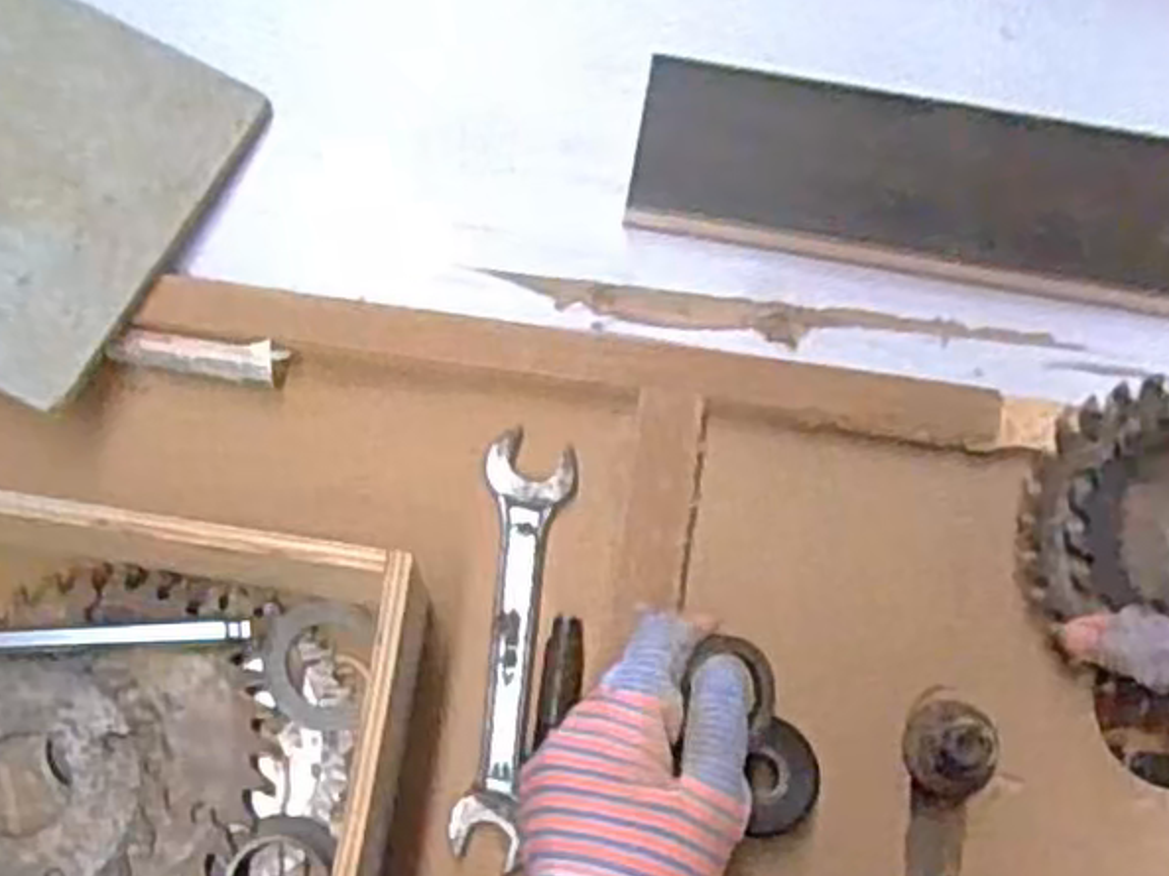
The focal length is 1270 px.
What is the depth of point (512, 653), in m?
0.511
